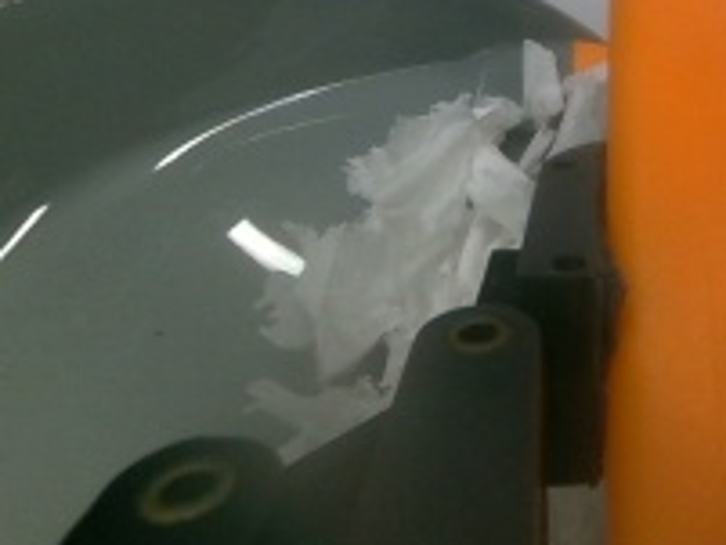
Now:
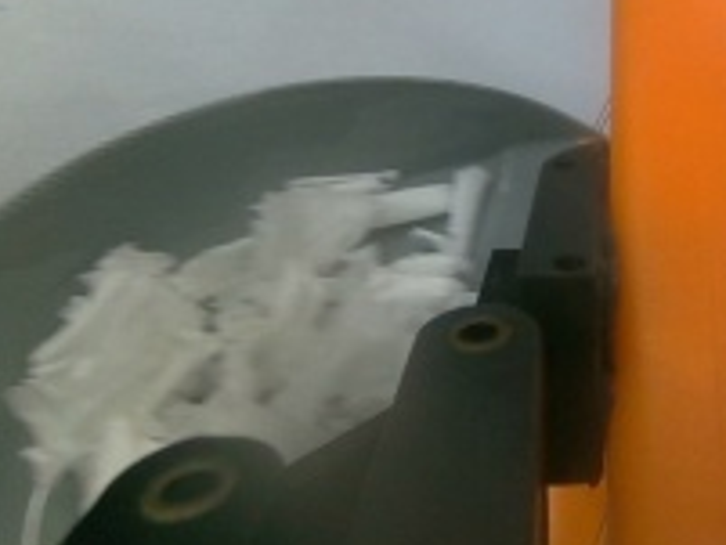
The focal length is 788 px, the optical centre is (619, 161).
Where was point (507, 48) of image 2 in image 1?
out of view
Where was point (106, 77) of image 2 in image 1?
out of view
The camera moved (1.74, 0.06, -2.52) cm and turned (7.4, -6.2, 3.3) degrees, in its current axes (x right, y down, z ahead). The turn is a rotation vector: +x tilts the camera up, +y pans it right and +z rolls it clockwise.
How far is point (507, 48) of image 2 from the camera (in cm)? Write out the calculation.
In image 1: out of view, so can't triangulate
Depth ≈ 26.3 cm
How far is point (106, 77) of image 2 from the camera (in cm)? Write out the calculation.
In image 1: out of view, so can't triangulate
Depth ≈ 27.2 cm
